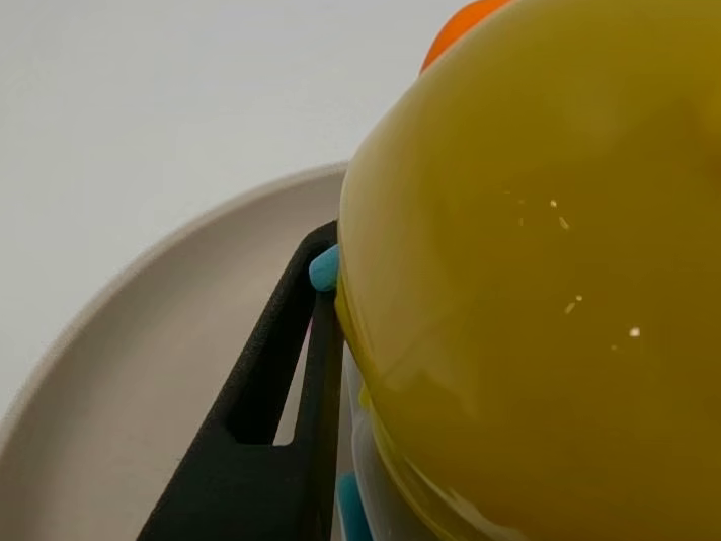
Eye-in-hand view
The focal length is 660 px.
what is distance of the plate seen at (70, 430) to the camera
about 19.0 centimeters
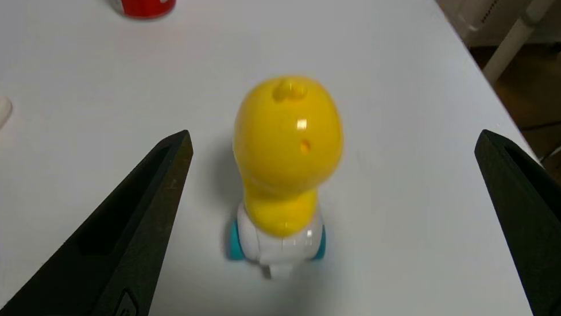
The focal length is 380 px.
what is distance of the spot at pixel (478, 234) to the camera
about 25.0 centimeters
